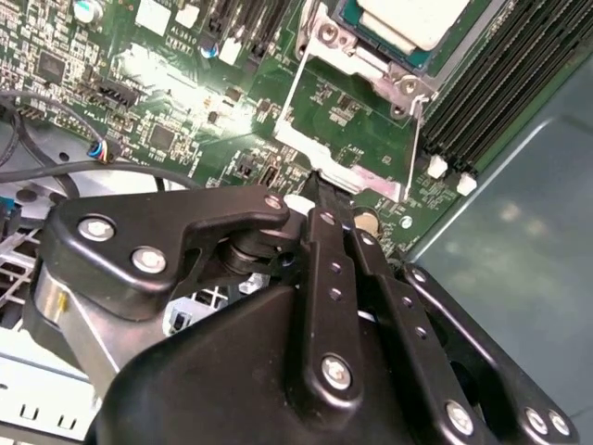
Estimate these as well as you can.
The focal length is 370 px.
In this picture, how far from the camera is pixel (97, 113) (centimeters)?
approx. 18.7 centimeters
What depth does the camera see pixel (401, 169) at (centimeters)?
approx. 20.5 centimeters
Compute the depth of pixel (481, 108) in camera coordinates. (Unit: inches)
approx. 7.3 inches
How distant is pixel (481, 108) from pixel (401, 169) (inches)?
approx. 1.9 inches
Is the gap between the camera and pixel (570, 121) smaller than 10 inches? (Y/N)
Y
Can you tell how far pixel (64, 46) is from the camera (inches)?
approx. 6.7 inches
